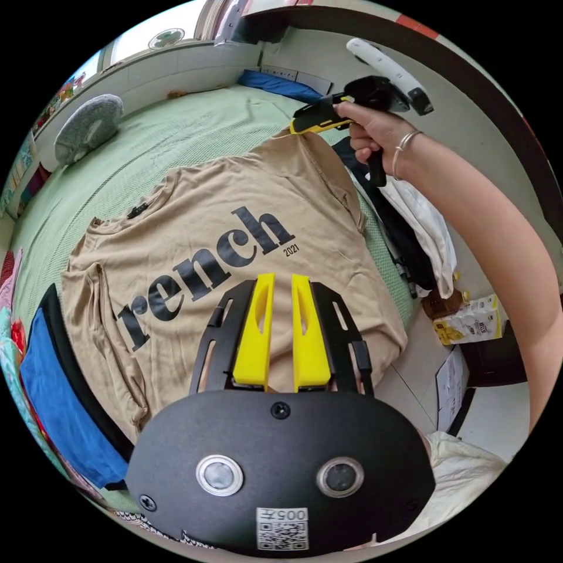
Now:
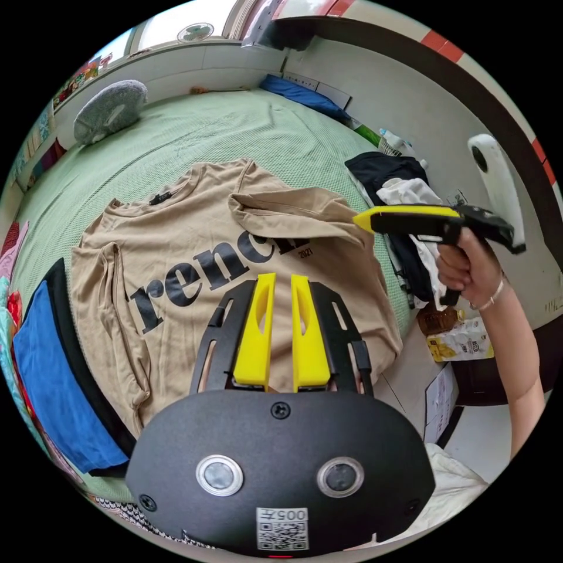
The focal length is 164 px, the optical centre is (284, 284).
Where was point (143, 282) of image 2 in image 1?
[128, 300]
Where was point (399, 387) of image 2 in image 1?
[408, 374]
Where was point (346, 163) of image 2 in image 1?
[332, 148]
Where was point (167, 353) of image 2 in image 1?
[158, 369]
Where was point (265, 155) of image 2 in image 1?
[244, 150]
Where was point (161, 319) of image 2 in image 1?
[148, 336]
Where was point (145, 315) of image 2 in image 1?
[133, 332]
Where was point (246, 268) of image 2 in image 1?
[228, 274]
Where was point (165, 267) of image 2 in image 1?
[146, 281]
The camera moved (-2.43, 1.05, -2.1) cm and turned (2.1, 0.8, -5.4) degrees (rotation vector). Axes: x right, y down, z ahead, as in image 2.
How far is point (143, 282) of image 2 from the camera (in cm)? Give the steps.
In image 1: (128, 300)
Lens distortion: too large to triangulate
Estimated depth ≈ 20.0 cm
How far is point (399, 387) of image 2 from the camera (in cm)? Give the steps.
In image 1: (408, 374)
Lens distortion: too large to triangulate
Estimated depth ≈ 82.5 cm
